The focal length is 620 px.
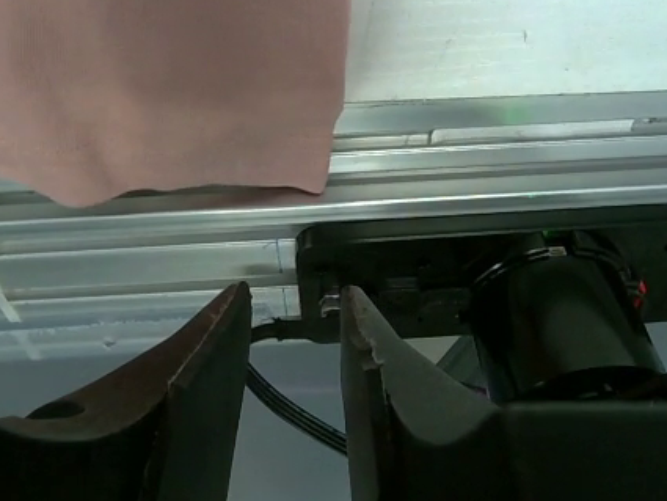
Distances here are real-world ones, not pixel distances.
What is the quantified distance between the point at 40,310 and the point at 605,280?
0.765 ft

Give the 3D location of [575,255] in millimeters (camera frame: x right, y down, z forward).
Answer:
(91, 2, 232)

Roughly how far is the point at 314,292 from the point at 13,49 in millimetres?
145

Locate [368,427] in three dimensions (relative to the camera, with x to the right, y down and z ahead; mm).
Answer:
(5, 25, 88)

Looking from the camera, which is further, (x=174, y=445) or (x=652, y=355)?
(x=652, y=355)

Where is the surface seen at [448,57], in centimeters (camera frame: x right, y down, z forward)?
(3.5, -5.8, 18.5)

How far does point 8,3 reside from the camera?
161mm

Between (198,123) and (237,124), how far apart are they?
0.040 feet

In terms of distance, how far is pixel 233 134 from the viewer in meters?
0.20

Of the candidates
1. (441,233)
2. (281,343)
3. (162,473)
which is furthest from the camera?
(281,343)

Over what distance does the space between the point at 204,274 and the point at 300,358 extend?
0.08 m

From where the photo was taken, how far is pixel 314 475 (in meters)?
0.42

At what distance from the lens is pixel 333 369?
0.32 m

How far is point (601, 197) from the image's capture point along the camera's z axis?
0.789 feet

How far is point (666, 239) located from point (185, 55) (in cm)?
19.9

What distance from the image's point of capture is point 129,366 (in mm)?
94

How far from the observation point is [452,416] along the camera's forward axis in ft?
0.24

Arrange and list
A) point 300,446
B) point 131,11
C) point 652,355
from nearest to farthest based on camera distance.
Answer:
1. point 131,11
2. point 652,355
3. point 300,446

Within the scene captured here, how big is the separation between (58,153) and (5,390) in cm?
17.9

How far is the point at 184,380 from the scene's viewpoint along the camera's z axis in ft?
0.29

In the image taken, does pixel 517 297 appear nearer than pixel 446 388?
No

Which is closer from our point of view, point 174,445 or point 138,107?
point 174,445

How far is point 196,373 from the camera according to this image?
9.2 cm
